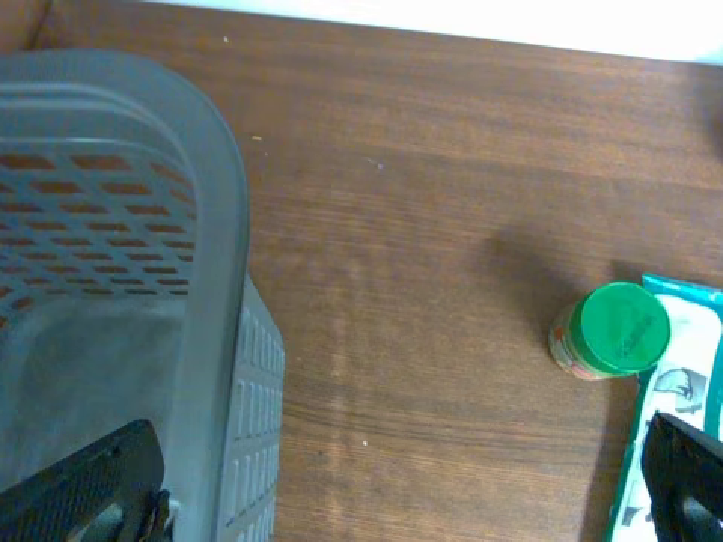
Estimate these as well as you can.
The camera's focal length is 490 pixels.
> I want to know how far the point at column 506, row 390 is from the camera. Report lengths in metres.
I'd estimate 0.41 m.
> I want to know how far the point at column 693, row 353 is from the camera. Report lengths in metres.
I'd estimate 0.38 m.
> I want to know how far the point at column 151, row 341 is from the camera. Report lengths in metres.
I'd estimate 0.43 m.
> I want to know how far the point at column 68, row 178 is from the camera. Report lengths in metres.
I'd estimate 0.24 m.
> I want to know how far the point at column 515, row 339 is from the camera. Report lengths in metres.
I'd estimate 0.42 m.
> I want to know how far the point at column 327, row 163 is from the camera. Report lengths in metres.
I'd estimate 0.49 m.
